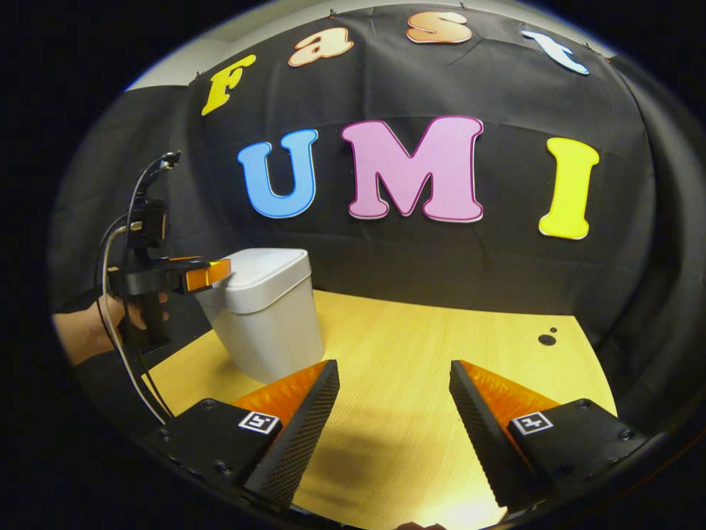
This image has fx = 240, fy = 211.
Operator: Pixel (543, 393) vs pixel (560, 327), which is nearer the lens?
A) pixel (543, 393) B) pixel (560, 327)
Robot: A
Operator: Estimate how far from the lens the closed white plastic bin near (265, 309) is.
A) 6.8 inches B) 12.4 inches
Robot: B
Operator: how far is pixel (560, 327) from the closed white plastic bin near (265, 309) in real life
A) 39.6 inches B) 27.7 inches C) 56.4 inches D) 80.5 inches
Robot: B
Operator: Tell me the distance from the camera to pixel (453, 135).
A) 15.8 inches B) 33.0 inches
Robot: A
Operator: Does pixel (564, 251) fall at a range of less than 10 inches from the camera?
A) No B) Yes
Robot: A
